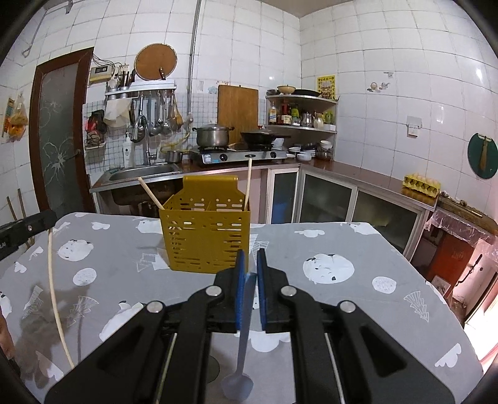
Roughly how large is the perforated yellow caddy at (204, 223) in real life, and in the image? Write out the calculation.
Real span ≈ 18.2 cm
Opposite edges: (204, 176), (204, 272)
Span in pixels = 272 - 176 = 96 px
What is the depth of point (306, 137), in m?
2.005
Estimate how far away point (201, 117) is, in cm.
153.7
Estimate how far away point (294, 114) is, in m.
1.780
